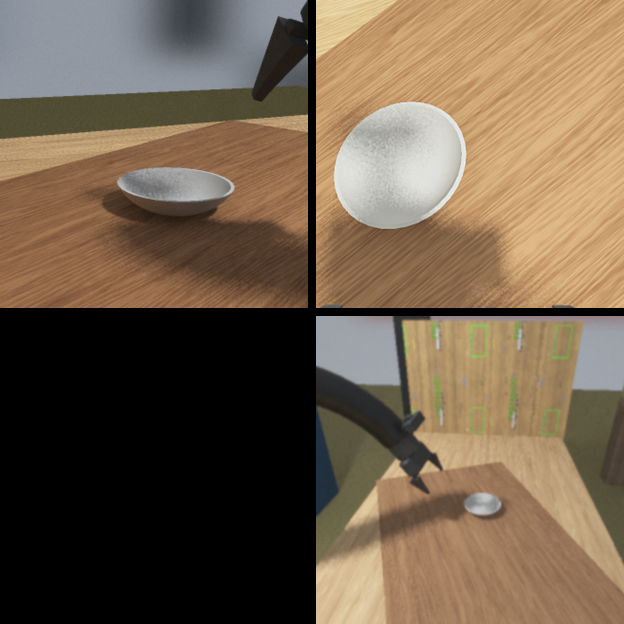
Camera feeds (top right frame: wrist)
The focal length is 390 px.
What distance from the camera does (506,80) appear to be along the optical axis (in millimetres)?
320

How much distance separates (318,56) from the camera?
37.9 cm

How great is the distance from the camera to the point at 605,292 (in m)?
0.239

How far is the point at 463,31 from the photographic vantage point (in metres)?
0.353

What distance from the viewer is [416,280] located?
262mm

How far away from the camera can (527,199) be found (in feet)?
0.893

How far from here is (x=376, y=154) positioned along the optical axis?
30.6 cm
